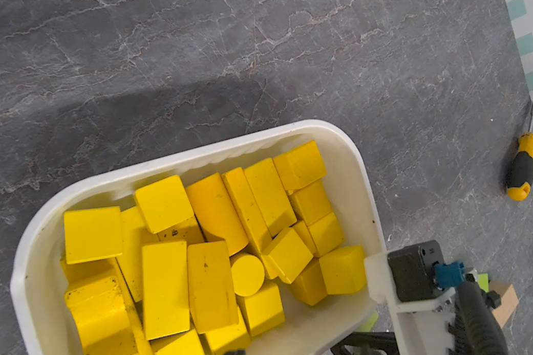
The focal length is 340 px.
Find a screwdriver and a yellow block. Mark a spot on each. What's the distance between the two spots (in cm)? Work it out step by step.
Screwdriver: at (521, 166), depth ≈ 49.7 cm
Yellow block: at (91, 228), depth ≈ 21.1 cm
Difference in the image plane ≈ 45.3 cm
Depth difference = 49.7 - 21.1 = 28.6 cm
Total distance = sqrt(difference in the image plane^2 + depth difference^2) = sqrt(45.3^2 + 28.6^2) = 53.6 cm
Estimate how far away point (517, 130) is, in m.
0.542
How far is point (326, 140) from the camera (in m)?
0.290
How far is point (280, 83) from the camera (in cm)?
33.6
